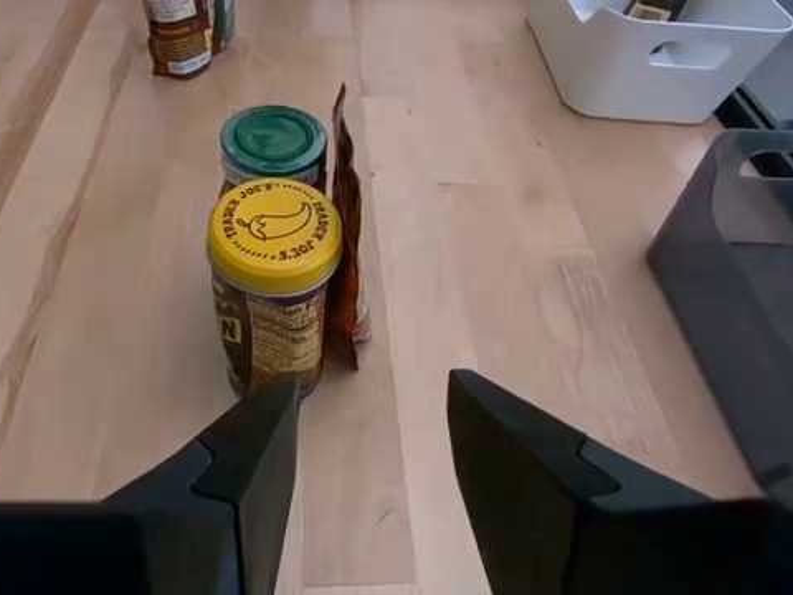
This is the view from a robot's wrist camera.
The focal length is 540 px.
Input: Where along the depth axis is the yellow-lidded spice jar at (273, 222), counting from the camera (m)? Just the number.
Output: 0.189
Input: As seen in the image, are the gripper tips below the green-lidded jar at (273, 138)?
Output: yes
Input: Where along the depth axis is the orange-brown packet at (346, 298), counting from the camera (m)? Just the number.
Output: 0.219
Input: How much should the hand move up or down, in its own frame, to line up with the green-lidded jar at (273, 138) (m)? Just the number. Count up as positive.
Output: 0.041
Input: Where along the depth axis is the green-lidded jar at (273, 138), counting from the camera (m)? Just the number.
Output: 0.221
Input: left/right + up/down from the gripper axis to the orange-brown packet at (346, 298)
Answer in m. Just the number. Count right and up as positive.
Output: -0.001, -0.021
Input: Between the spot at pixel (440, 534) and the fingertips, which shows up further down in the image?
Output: the spot at pixel (440, 534)
